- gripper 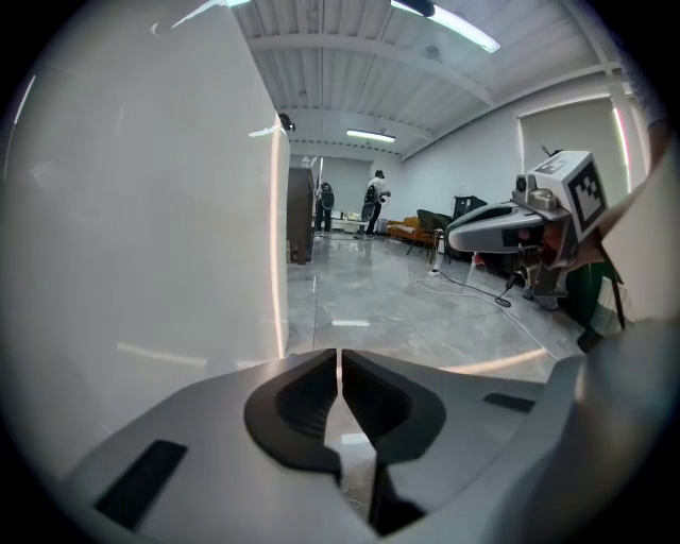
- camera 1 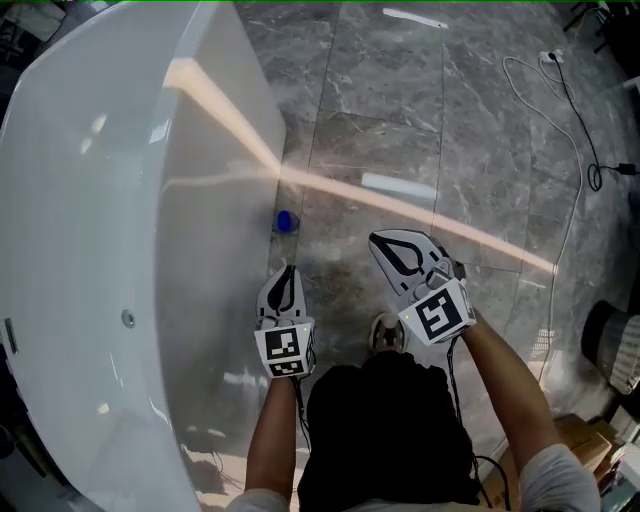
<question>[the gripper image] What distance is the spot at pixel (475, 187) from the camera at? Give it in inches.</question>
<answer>89.2 in</answer>
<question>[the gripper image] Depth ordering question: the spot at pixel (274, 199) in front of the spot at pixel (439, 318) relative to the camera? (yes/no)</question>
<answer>Yes</answer>
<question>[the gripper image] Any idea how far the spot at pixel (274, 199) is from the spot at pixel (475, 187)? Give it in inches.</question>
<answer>144.0 in</answer>
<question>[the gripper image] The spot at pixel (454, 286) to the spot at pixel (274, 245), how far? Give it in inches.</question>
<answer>53.2 in</answer>
